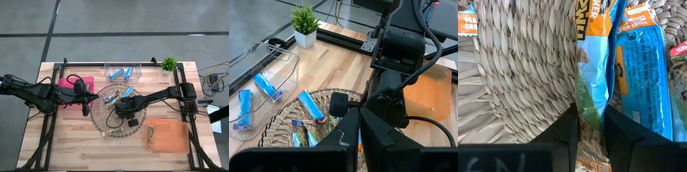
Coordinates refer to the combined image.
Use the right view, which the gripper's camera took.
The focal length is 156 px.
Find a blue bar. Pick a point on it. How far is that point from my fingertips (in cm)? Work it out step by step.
Where the fingertips would meet: pixel (593, 111), depth ≈ 10.9 cm
Blue bar: pixel (641, 72), depth ≈ 8.8 cm
Forward = object depth − fingertip depth = 8.8 − 10.9 = -2.1 cm
Right of the fingertips ≈ 2.5 cm
Down from the fingertips ≈ -2.6 cm
Distance = √(forward² + right² + down²) = √((-2.1)² + 2.5² + (-2.6)²) = 4.2 cm
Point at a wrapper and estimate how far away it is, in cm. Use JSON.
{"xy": [591, 107], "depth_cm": 8.3}
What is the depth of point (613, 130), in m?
0.081
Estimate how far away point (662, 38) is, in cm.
8.6
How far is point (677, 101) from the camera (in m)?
0.091
